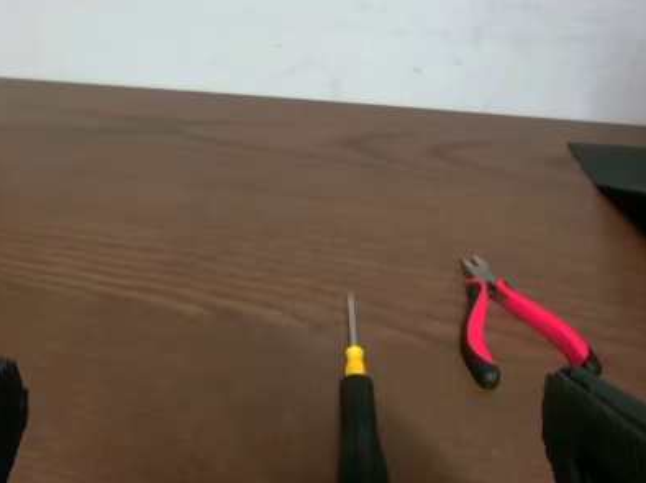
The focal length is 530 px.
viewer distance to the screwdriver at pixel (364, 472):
0.241 meters
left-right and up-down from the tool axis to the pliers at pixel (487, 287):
right 0.134 meters; down 0.132 meters
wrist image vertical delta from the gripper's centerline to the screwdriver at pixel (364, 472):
down 0.144 meters
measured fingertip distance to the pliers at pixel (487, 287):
0.291 meters
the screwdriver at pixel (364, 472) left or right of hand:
right
